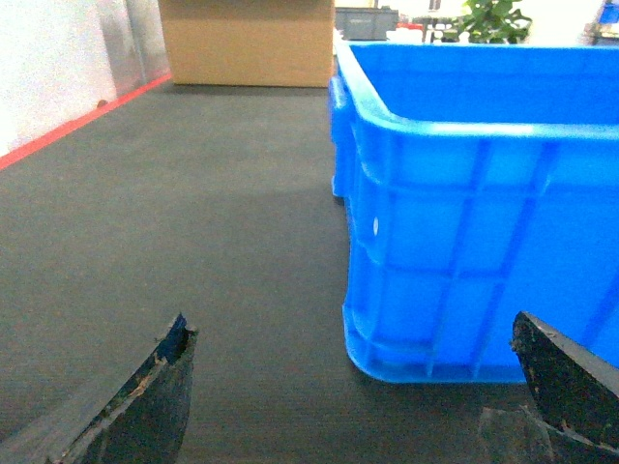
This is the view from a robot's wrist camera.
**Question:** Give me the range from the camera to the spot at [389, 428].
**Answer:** 23.2 centimeters

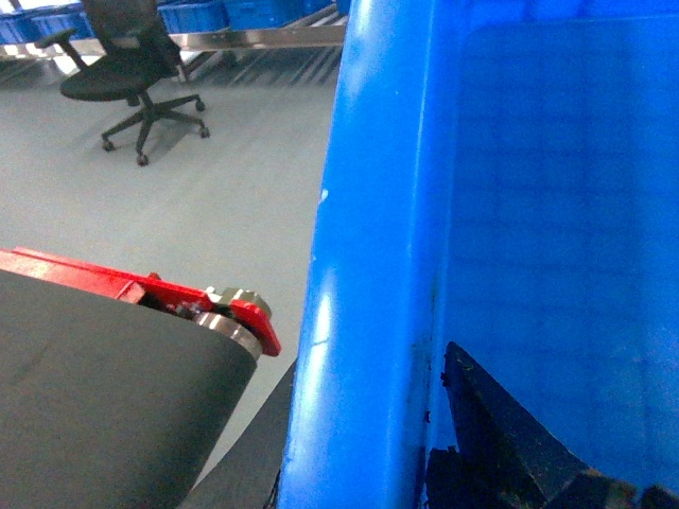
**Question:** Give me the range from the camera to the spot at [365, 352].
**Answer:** 6.2 centimeters

